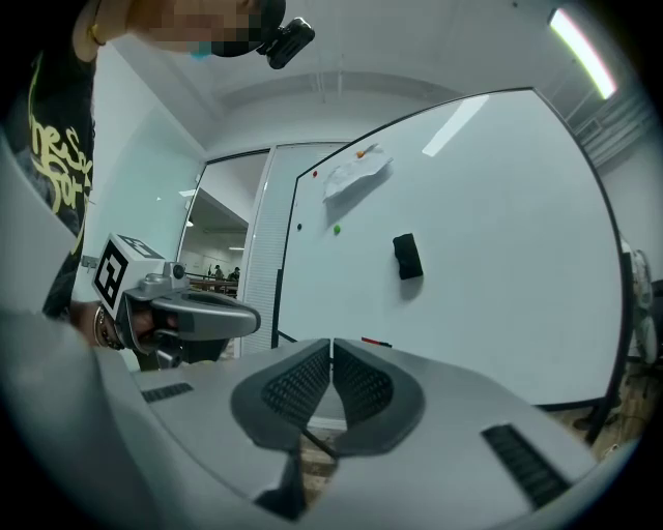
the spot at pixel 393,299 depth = 0.36 m
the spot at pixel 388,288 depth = 0.38 m
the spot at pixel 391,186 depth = 0.45 m
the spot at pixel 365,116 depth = 1.16 m
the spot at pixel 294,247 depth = 0.76 m
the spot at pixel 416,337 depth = 0.30 m
